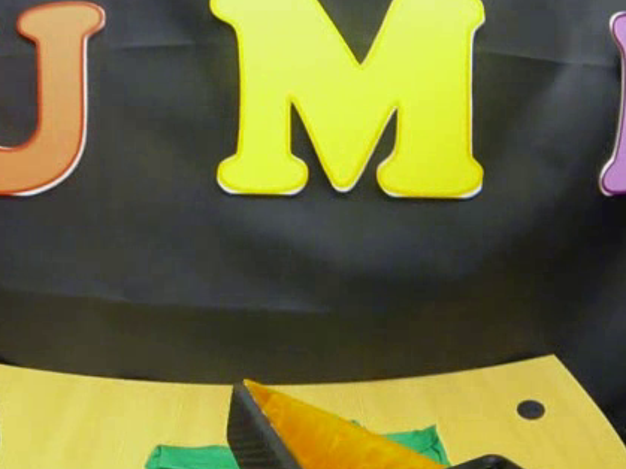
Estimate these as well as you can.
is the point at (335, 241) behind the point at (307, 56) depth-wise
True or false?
True
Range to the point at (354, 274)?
22.0 inches
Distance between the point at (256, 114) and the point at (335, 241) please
7.1 inches
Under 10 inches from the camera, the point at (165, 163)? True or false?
False
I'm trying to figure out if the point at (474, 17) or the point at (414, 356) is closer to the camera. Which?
The point at (474, 17)
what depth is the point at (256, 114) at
18.9 inches
